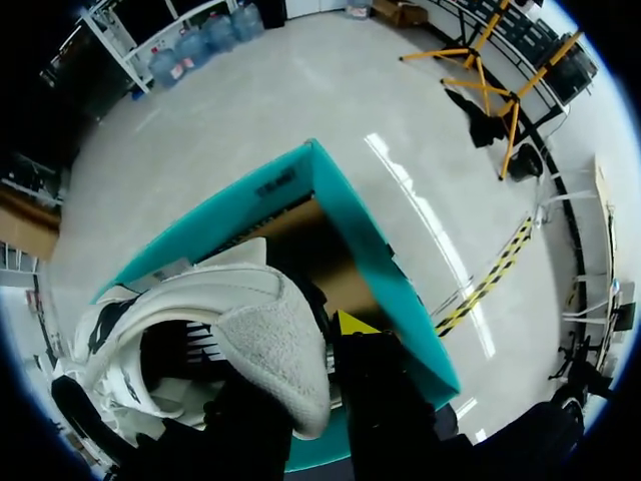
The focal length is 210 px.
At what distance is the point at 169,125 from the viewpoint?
1187 mm

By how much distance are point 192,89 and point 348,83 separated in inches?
51.13

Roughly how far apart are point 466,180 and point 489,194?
0.23 meters

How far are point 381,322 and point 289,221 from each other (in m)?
0.20

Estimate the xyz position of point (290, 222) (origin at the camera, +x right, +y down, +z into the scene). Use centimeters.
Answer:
(-4.5, -1.9, 30.3)

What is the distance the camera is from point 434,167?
115.0 cm

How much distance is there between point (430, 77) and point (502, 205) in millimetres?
1208

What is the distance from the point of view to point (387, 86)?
122.6 centimetres

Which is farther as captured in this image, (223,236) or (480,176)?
(480,176)

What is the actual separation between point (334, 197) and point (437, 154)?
1.30 metres

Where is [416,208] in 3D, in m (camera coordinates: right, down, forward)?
(0.532, -0.156, 1.115)

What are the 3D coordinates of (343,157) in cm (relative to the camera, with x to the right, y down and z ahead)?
(11.8, -44.5, 114.4)

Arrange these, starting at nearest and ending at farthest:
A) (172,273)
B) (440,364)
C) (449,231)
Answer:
(440,364) < (172,273) < (449,231)

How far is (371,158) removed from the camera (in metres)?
1.15

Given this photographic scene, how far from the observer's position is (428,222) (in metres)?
1.11

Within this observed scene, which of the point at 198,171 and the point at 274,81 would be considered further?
the point at 274,81

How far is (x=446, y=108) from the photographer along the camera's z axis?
1216mm

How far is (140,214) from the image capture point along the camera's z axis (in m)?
1.10

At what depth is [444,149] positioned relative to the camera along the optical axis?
1.17m

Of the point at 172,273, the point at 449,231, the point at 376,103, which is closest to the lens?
the point at 172,273

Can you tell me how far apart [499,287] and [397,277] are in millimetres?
1500

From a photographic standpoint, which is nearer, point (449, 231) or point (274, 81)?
point (449, 231)

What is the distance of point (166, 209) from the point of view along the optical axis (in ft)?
3.61
